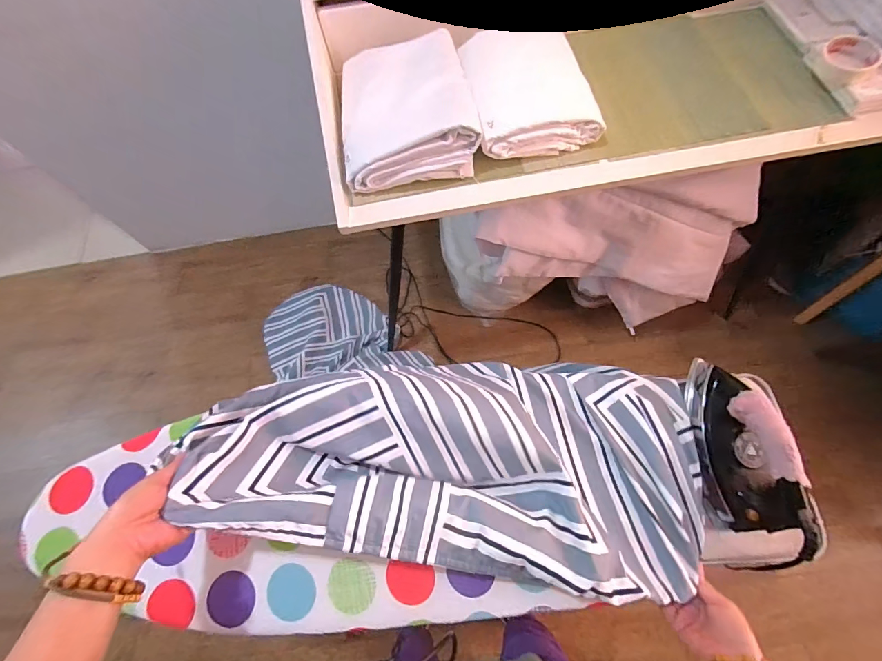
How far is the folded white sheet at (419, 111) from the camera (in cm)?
68.9
